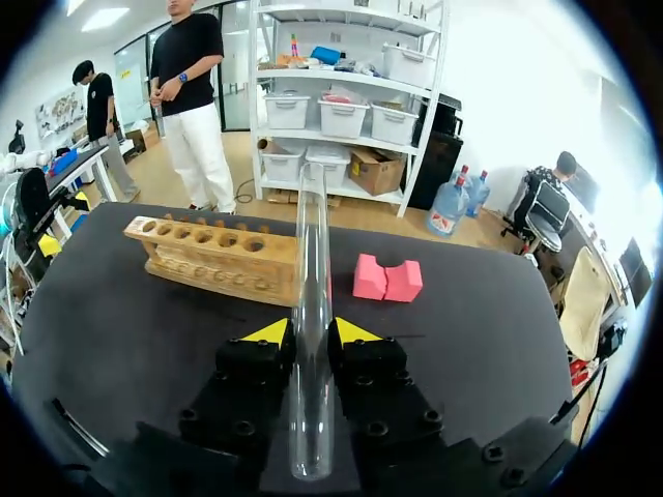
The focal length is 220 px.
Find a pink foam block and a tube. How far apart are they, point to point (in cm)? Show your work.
Pink foam block: pixel (369, 274), depth ~ 25.4 cm
Tube: pixel (312, 382), depth ~ 9.3 cm
Offset across the image ~ 7.1 cm
Depth offset = 25.4 - 9.3 = 16.1 cm
Distance = sqrt(offset across the image**2 + depth offset**2) = sqrt(7.1**2 + 16.1**2) = 17.6 cm
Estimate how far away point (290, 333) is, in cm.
9.9
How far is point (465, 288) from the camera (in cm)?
29.0
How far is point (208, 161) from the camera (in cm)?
112.8
